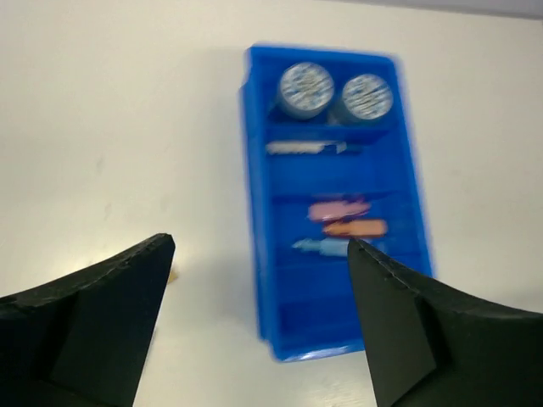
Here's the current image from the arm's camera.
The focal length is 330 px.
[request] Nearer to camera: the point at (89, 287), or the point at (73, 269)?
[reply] the point at (89, 287)
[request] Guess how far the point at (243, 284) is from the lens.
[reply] ~403 millimetres
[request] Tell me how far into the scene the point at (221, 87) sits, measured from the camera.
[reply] ~446 millimetres
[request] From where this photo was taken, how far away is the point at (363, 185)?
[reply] ~465 millimetres
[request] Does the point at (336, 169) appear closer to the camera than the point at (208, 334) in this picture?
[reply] no
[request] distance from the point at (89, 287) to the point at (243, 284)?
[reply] ~326 millimetres
